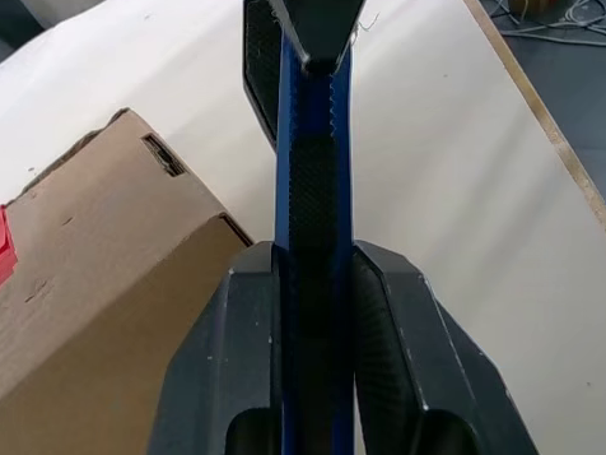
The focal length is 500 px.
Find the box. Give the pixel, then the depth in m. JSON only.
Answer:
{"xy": [36, 366], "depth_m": 0.117}

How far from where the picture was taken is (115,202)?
0.145 m

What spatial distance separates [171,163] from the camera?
14.7 cm

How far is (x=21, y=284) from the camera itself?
13.9 cm

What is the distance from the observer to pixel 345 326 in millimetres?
87

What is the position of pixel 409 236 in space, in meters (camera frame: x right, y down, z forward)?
(0.037, 0.003, 0.177)

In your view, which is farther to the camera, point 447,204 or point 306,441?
point 447,204

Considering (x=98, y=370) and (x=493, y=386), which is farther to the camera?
(x=98, y=370)

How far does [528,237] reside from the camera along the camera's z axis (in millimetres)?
156

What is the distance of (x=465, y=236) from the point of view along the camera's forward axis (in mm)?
167

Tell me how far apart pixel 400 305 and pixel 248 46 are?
9.8cm

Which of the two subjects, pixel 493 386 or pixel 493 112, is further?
pixel 493 112

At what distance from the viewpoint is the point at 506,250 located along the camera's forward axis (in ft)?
0.514

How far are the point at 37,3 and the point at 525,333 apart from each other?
1045 millimetres

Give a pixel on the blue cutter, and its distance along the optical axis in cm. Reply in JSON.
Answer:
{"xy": [315, 302], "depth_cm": 8.8}

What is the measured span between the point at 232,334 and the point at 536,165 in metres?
0.143

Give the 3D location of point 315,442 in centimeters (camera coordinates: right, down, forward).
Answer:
(0.2, 3.7, 8.6)

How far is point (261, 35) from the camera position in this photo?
0.140 metres

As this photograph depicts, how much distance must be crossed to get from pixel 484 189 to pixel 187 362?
0.457ft
